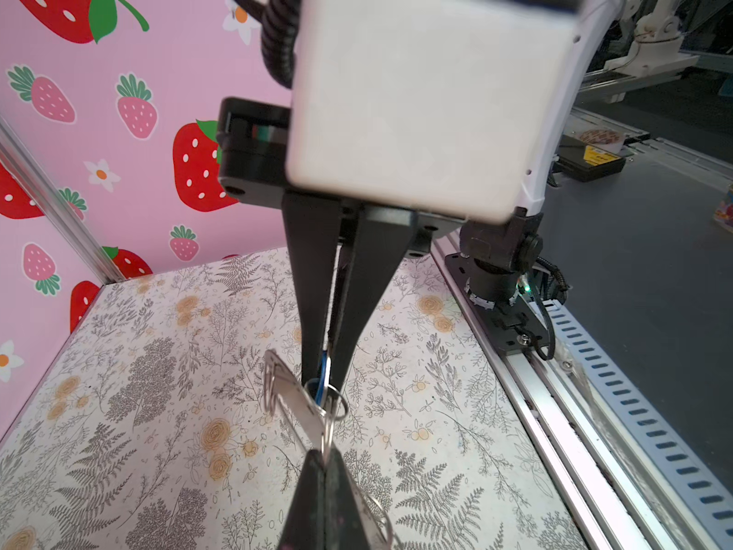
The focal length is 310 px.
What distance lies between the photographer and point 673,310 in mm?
467

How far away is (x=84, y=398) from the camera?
42.3cm

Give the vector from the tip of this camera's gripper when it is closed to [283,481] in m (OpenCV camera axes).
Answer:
(-0.081, 0.165, 0.240)

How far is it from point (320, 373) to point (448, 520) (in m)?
0.28

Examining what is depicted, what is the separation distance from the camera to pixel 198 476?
0.34 m

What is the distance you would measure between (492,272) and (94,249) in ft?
2.68

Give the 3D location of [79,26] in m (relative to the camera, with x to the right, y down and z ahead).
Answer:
(-0.445, -0.362, 0.436)

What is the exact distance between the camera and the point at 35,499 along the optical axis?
32.2 centimetres

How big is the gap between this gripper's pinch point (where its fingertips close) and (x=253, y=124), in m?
0.11

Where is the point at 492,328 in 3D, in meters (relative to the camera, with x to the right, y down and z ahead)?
(0.172, 0.071, 0.455)

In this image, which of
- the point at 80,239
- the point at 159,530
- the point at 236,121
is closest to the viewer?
the point at 236,121

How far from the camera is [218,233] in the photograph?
0.68 metres

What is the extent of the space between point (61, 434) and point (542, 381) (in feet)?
2.19

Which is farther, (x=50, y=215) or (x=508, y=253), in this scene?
(x=50, y=215)

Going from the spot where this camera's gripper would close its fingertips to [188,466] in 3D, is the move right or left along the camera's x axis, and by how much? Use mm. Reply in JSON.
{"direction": "left", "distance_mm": 207}

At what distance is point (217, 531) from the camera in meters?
0.30

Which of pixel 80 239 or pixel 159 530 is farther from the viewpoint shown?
pixel 80 239

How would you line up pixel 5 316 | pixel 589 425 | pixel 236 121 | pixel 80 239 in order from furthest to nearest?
pixel 80 239 → pixel 5 316 → pixel 589 425 → pixel 236 121

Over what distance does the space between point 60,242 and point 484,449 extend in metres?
0.85

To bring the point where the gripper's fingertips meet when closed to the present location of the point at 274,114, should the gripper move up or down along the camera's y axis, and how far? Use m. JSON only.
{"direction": "up", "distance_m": 0.106}

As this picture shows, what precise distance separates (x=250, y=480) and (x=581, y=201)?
0.73 m

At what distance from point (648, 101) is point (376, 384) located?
110.5 centimetres

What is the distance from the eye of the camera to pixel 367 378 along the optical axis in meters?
0.42

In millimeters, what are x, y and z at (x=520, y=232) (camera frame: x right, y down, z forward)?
(177, -45, 394)

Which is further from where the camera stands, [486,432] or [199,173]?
[199,173]

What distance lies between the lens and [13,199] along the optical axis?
1.625ft

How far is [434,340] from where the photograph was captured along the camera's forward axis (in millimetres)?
456
